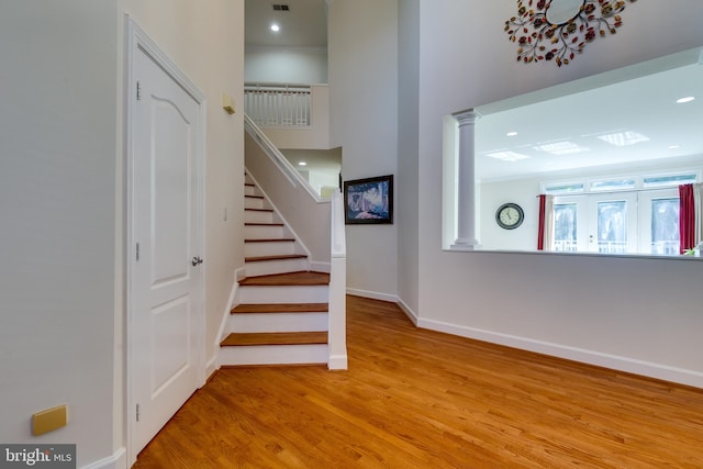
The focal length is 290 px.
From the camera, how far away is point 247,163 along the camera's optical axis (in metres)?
4.45

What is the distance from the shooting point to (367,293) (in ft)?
15.9

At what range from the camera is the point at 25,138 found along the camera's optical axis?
1058 mm

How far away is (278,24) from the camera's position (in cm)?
646

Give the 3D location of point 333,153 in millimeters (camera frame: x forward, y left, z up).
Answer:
(5746, 358, 1604)

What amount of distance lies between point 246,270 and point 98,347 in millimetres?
1817

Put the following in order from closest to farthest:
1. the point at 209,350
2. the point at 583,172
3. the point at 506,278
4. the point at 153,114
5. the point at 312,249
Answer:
1. the point at 153,114
2. the point at 209,350
3. the point at 506,278
4. the point at 312,249
5. the point at 583,172

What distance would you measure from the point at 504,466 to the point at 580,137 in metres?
5.23

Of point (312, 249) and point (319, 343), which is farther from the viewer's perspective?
point (312, 249)

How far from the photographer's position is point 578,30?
255 cm

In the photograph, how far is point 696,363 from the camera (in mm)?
2178

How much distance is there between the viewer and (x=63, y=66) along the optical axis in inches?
45.1

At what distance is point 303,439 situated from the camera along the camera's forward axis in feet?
5.22

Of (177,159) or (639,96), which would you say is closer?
(177,159)

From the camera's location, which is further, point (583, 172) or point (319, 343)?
point (583, 172)

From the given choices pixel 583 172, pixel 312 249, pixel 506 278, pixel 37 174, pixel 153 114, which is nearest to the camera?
pixel 37 174

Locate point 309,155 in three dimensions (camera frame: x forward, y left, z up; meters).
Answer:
(5.95, 0.86, 1.61)

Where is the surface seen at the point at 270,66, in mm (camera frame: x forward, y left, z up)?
(7215, 2000, 4163)

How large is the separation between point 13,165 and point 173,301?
990 mm

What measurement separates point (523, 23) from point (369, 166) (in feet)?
8.42

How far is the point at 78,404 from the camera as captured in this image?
3.95 ft

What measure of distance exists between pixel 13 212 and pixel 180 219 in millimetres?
837

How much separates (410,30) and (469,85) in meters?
1.40
